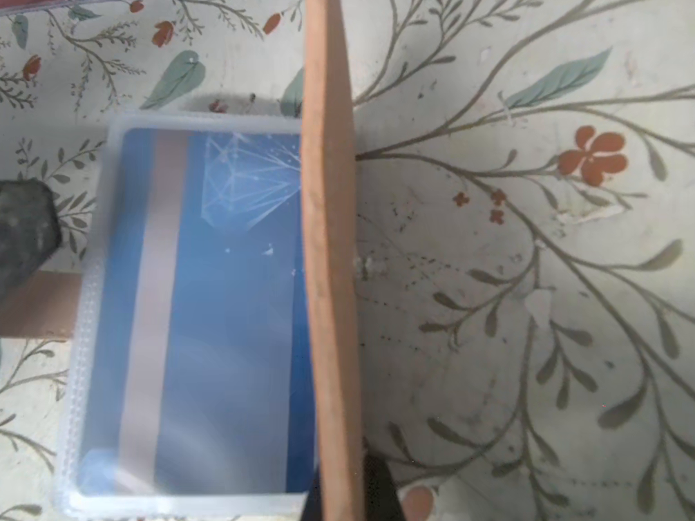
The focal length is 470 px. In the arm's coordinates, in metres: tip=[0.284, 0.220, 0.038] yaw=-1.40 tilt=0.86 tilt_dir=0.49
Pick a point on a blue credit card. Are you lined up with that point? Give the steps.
Blue credit card: pixel (218, 318)
Spot straight below the gripper: (349, 485)
Gap right in the image ≈ -0.037 m
Gap up in the image ≈ 0.034 m
Image right, in the arm's axes = (cos(yaw), sin(yaw)) = (cos(-1.40), sin(-1.40)) = (0.170, -0.985)
Image up, in the arm's axes = (-sin(yaw), cos(yaw)) = (0.985, 0.170)
Move = gap right * image right + gap up * image up = -0.037 * (0.170, -0.985) + 0.034 * (0.985, 0.170) = (0.027, 0.042) m
Target = tip + move = (0.284, 0.220) + (0.027, 0.042) = (0.311, 0.262) m
Length of the move = sqrt(0.027^2 + 0.042^2) = 0.050 m
Lined up (within 0.02 m)? 0.050 >= 0.02, so no
